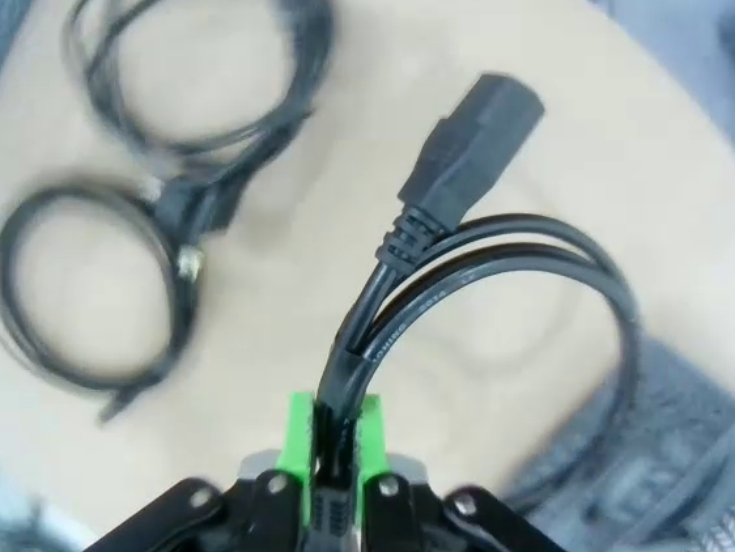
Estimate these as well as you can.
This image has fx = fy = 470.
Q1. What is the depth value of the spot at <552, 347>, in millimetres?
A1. Close to 303 mm.

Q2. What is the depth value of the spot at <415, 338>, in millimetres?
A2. Close to 301 mm.

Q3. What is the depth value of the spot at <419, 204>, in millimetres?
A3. Close to 118 mm.

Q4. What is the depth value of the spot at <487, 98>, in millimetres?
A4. Close to 115 mm.

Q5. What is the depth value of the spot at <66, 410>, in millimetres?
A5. Close to 320 mm.

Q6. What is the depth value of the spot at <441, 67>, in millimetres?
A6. Close to 251 mm.

